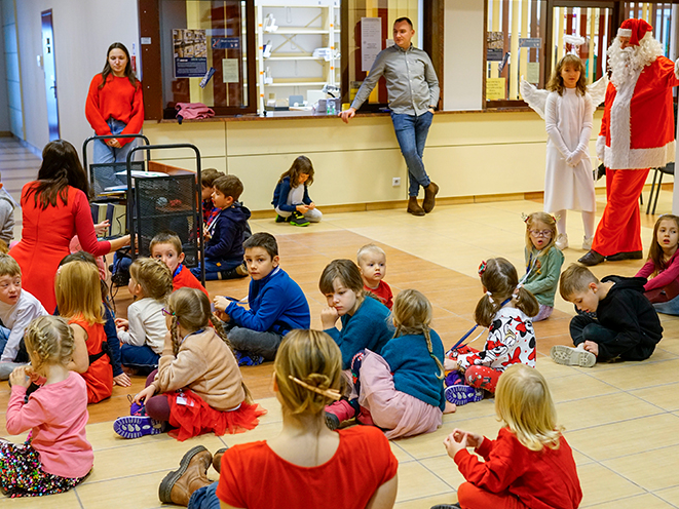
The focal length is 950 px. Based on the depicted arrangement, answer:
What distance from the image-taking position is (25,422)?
11.9 ft

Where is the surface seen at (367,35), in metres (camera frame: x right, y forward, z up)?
(0.31, 10.60, 2.42)

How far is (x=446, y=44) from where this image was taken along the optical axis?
1073 cm

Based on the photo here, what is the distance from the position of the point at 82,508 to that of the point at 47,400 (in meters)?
0.43

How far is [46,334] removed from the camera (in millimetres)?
3647

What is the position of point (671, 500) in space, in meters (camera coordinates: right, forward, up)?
(1.28, 3.57, -0.95)

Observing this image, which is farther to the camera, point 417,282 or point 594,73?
point 594,73

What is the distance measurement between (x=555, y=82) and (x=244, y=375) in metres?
4.82

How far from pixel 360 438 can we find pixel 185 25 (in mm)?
8114

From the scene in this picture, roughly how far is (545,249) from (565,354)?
0.96 m

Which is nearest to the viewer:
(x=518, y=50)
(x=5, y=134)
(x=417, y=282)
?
(x=417, y=282)

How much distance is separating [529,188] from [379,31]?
2615 millimetres

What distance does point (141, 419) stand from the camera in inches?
171

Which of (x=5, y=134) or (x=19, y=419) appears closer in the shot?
(x=19, y=419)

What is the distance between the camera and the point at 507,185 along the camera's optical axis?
37.1 feet

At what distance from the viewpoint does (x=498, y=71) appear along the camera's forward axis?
11.2 m

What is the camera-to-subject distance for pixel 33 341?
12.0ft

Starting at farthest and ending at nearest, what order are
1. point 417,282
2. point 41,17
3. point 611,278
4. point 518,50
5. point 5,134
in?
point 5,134, point 41,17, point 518,50, point 417,282, point 611,278

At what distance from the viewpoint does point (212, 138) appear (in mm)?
9845

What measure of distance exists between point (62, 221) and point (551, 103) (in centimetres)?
466

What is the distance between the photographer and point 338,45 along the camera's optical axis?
10946mm

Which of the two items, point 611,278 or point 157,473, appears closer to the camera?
point 157,473

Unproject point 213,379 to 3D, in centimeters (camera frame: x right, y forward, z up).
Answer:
(-56, 426, -56)
